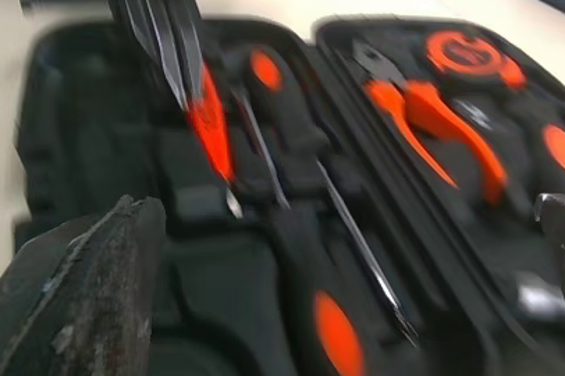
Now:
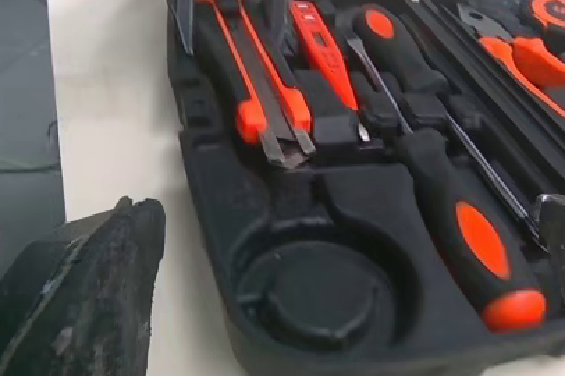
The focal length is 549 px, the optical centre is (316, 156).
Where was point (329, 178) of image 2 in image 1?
[184, 267]
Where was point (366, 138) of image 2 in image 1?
[236, 209]
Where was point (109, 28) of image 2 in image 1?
out of view
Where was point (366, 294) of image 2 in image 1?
out of view
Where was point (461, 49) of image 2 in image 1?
[348, 101]
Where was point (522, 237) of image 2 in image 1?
[390, 321]
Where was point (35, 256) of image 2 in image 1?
on the gripper
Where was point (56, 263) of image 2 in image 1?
on the gripper
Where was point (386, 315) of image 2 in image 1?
out of view
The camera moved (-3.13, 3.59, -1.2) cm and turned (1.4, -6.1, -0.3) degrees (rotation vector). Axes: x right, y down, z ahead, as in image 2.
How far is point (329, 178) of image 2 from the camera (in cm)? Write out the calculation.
Match in image 1: (184, 267)
Lens distortion: small
Without the rotation = (184, 267) rotated by (-1.4, 6.1, 0.3) degrees = (243, 278)
Parallax in y = 278 - 178 = 100 px
Pixels from centre = 278 - 156 = 122 px
Depth = (focal length · move down - pixels from centre · move ahead) / parallax = (549 · 3.59 - 122 · (-1.2)) / 100 = (1970.91 - (-146.4)) / 100 = 2117.31 / 100 = 21.2 cm
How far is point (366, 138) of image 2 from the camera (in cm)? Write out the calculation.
Match in image 1: (236, 209)
Lens distortion: small
Without the rotation = (236, 209) rotated by (-1.4, 6.1, 0.3) degrees = (295, 222)
Parallax in y = 222 - 138 = 84 px
Pixels from centre = 222 - 156 = 66 px
Depth = (focal length · move down - pixels from centre · move ahead) / parallax = (549 · 3.59 - 66 · (-1.2)) / 84 = (1970.91 - (-79.2)) / 84 = 2050.11 / 84 = 24.4 cm
